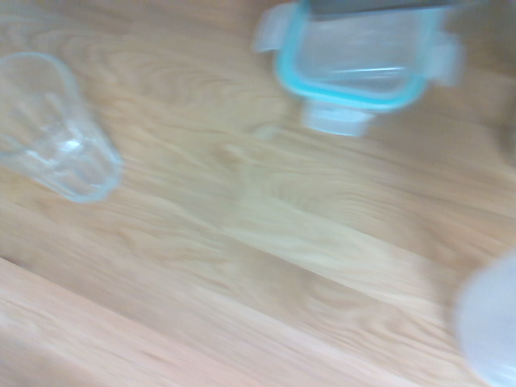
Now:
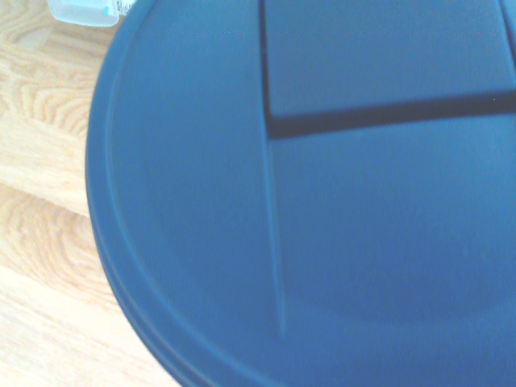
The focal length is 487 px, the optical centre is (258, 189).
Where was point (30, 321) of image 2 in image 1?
[289, 358]
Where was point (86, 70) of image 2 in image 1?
[310, 158]
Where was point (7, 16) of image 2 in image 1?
[238, 109]
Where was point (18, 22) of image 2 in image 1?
[249, 115]
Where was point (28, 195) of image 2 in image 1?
[275, 257]
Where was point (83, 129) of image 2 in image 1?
[313, 206]
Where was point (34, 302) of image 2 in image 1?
[291, 343]
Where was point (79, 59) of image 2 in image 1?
[303, 148]
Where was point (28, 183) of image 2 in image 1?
[274, 247]
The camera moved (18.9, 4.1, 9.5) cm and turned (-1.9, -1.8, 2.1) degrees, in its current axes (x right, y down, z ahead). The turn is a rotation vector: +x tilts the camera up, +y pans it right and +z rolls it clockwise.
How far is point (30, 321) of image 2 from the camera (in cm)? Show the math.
In image 1: (289, 358)
Lens distortion: small
Corrected for the turn = (289, 358) rotated by (1.9, 1.8, -2.1) degrees = (310, 339)
Disparity in x = 310 - 30 = 280 px
Pixels from centre = 310 - 258 = 52 px
Depth = (focal length * move right - pixels from centre * move ahead) / disparity = (487 * 18.9 - 52 * 9.5) / 280 = (9204.3 - 494) / 280 = 8710.3 / 280 = 31.1 cm
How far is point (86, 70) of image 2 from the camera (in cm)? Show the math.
In image 1: (310, 158)
Lens distortion: small
Corrected for the turn = (310, 158) rotated by (1.9, 1.8, -2.1) degrees = (324, 139)
Disparity in x = 324 - 86 = 238 px
Pixels from centre = 324 - 258 = 66 px
Depth = (focal length * move right - pixels from centre * move ahead) / disparity = (487 * 18.9 - 66 * 9.5) / 238 = (9204.3 - 627) / 238 = 8577.3 / 238 = 36.0 cm
